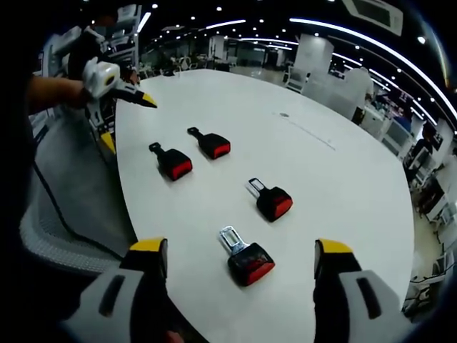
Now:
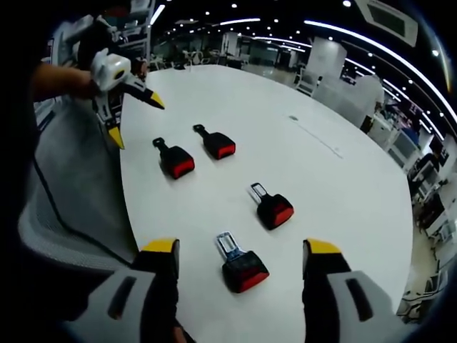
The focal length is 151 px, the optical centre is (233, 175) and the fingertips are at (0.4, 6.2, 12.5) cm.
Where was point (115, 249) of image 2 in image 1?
[120, 253]
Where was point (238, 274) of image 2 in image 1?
[244, 266]
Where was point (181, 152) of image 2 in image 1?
[178, 154]
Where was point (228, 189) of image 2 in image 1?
[226, 186]
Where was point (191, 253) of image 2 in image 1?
[195, 249]
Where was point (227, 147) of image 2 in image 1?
[222, 147]
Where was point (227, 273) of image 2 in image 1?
[233, 267]
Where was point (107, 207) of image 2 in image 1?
[108, 212]
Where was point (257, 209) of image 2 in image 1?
[256, 203]
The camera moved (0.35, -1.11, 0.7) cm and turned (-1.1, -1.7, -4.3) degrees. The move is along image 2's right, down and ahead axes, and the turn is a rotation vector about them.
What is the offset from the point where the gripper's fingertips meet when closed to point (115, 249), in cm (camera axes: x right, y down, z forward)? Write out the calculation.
Match in image 1: (120, 253)
Lens distortion: too large to triangulate
Estimated depth ≈ 15.0 cm
Right of the camera ≈ -17.3 cm
Down from the camera ≈ 10.9 cm
Offset = (right, down, depth) - fingertips = (-17.3, 10.9, 15.0) - (0.4, 6.2, 12.5) = (-17.7, 4.7, 2.5) cm
Between the fingers? no
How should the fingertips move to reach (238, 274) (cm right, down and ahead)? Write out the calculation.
Match in image 1: (244, 266)
Lens distortion: too large to triangulate
Estimated depth ≈ 15.2 cm
Right of the camera ≈ 0.6 cm
Down from the camera ≈ 11.7 cm
Offset = (right, down, depth) - fingertips = (0.6, 11.7, 15.2) - (0.4, 6.2, 12.5) = (0.2, 5.5, 2.7) cm
Between the fingers? no
